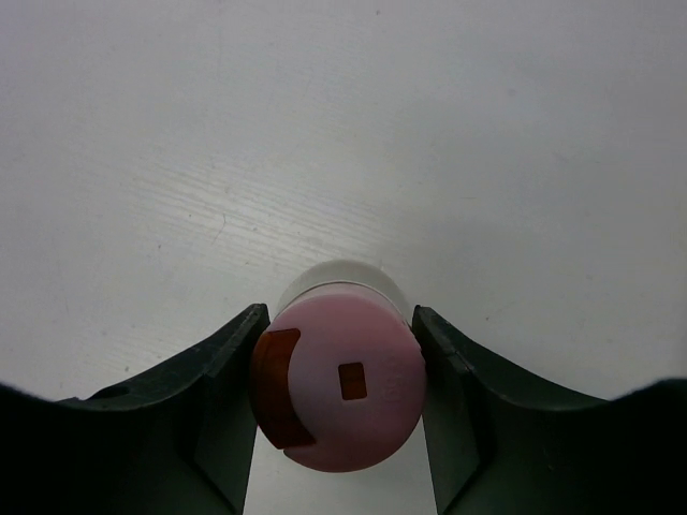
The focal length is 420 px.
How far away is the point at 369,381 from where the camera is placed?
11.1cm

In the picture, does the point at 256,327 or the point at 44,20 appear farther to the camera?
the point at 44,20

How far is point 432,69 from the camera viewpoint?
0.264 meters

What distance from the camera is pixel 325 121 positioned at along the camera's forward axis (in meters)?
0.260

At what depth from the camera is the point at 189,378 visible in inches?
3.30

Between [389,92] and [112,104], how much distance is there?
17.2cm

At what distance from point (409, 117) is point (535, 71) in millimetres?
86

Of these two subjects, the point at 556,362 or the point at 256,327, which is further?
the point at 556,362

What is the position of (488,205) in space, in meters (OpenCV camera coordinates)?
(0.091, -0.031, 0.256)

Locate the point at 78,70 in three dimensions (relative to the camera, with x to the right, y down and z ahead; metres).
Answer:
(-0.163, -0.116, 0.261)

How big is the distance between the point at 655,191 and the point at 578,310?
0.090 metres

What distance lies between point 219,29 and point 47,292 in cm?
19.2

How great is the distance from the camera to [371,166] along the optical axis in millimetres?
258

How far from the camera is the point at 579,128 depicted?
0.857ft

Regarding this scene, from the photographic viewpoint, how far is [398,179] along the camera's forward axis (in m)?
0.257

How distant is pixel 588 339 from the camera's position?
0.819ft

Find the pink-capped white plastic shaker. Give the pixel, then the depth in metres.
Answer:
[338,392], 0.111 metres
